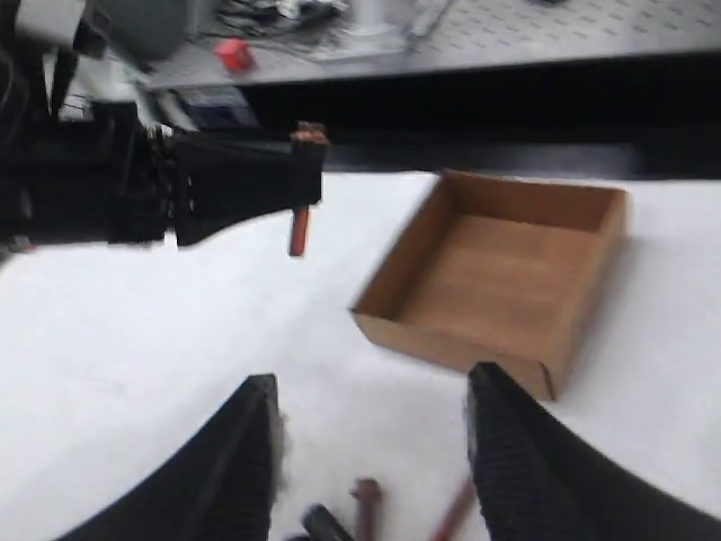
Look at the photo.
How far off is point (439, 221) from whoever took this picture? Close to 477 mm.
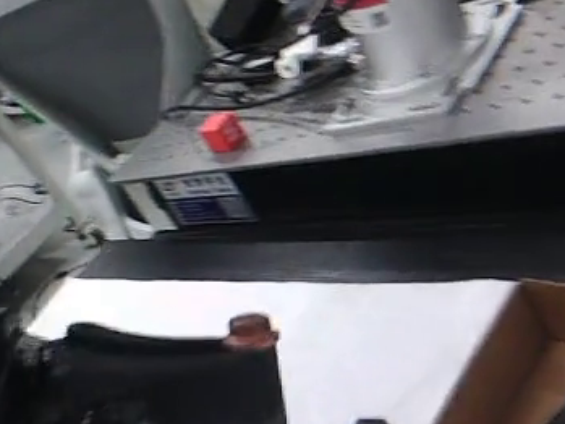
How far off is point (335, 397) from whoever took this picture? Close to 553 mm.
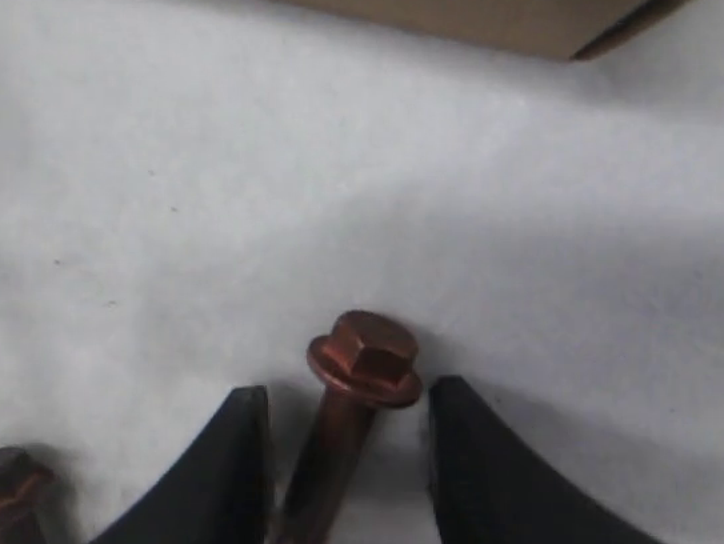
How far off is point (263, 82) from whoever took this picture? Close to 107 mm.
